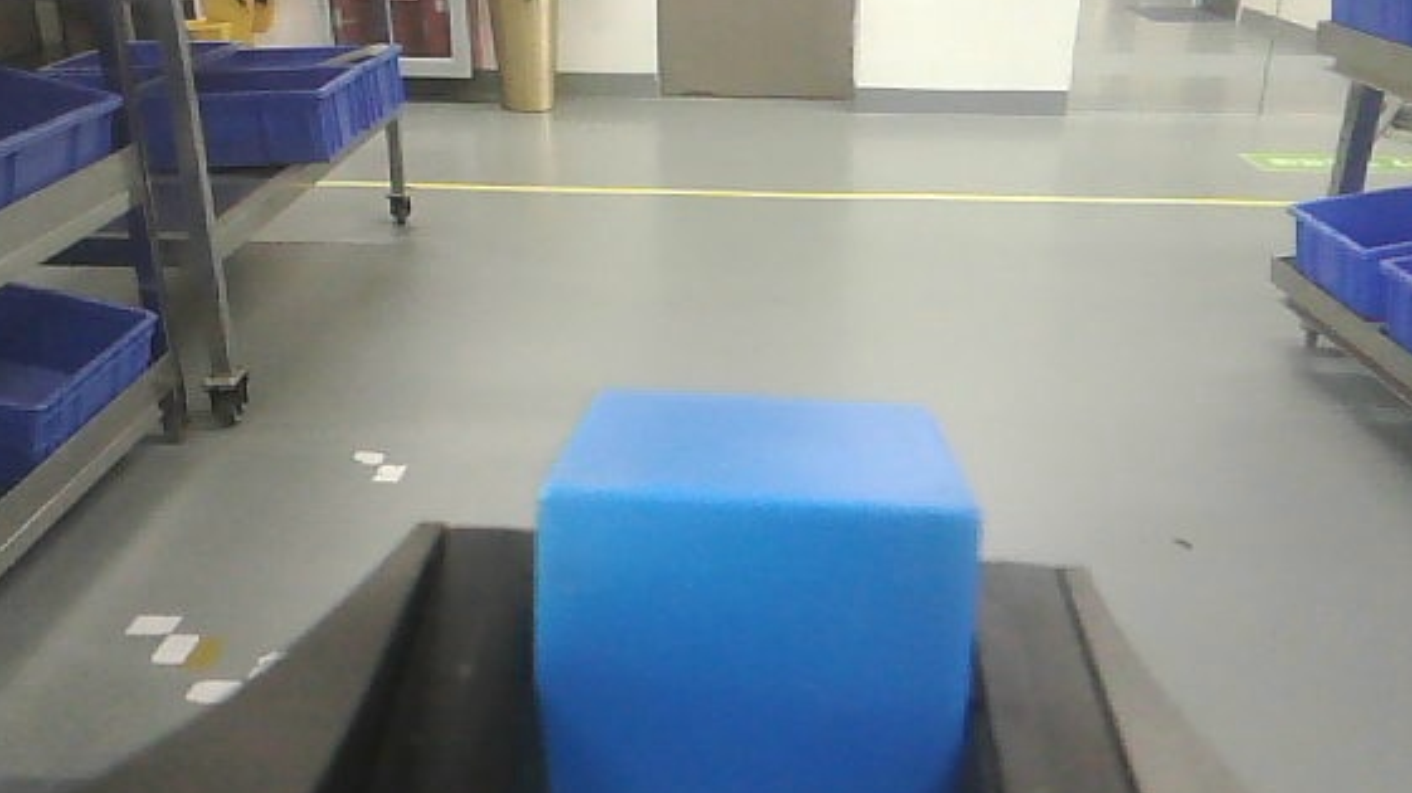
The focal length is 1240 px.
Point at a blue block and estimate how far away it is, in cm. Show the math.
Pixel: (756, 600)
Edges: (536, 635), (971, 657)
Apparent span = sqrt((971 - 536)^2 + (657 - 635)^2) = 436 px
True span ≈ 3.2 cm
Distance = focal length * true span / apparent span = 1240 * 3.2 / 436 = 9.1 cm
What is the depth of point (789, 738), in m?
0.09
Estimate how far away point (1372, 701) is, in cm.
169.5
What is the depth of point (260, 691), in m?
0.09
